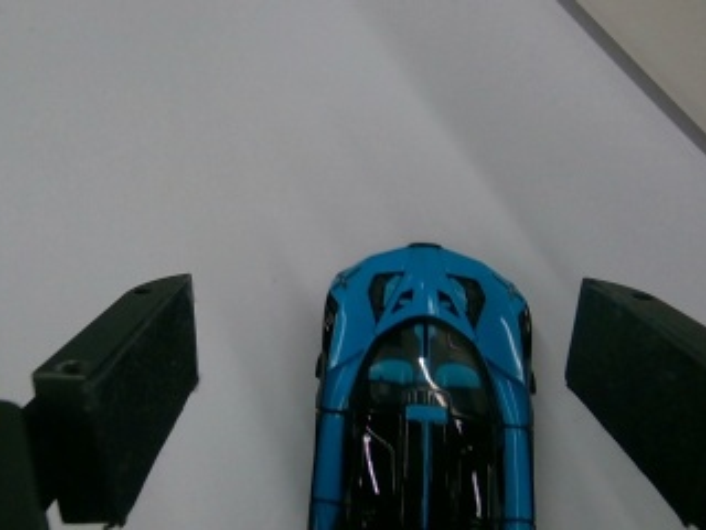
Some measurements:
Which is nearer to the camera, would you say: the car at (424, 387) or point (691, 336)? point (691, 336)
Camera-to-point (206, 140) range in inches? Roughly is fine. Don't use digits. nine inches
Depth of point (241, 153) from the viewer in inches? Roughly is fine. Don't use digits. eight inches
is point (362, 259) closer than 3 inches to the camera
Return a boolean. false
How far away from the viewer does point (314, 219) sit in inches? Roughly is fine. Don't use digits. eight inches
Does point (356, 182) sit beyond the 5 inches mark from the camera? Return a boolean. true
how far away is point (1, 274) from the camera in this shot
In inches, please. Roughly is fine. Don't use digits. eight inches
